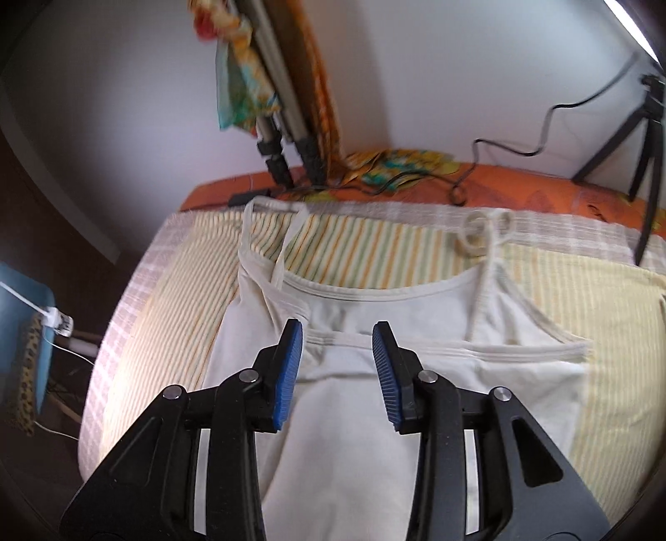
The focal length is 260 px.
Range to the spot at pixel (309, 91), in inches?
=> Roughly 8.4 inches.
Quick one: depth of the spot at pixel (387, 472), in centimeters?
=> 11.8 centimeters or so.
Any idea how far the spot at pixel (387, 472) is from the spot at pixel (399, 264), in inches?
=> Looks like 6.4 inches.
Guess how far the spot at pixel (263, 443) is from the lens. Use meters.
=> Around 0.150 meters.
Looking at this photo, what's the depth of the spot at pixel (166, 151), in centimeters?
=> I'd say 38.7 centimeters.
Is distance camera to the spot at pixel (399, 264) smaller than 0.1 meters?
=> no
